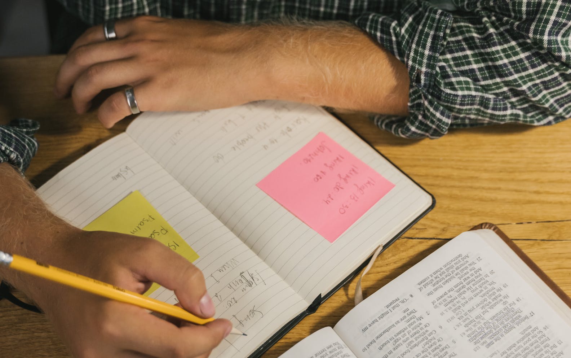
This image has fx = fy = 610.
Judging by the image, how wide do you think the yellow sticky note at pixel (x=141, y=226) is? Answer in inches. 3.0 in
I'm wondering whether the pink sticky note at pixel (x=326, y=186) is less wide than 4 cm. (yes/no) No
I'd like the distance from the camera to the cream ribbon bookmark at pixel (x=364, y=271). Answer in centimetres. 44.6 cm
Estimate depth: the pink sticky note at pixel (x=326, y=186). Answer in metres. 0.482 m
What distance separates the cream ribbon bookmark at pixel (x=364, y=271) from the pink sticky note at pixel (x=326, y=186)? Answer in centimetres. 7.6 cm
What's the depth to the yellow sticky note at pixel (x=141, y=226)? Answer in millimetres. 459 mm
